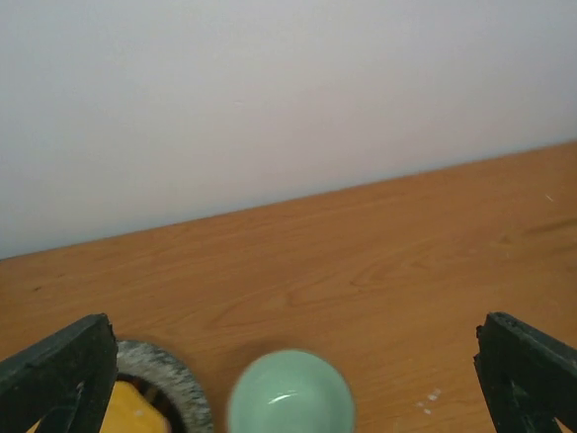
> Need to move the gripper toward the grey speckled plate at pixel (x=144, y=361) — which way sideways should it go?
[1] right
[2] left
[2]
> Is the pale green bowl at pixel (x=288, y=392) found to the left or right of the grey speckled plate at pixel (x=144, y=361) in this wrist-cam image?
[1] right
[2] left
[1]
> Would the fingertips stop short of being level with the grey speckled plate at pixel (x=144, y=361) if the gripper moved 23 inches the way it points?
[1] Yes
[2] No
[2]
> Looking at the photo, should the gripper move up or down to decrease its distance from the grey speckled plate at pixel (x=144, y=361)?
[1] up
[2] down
[2]
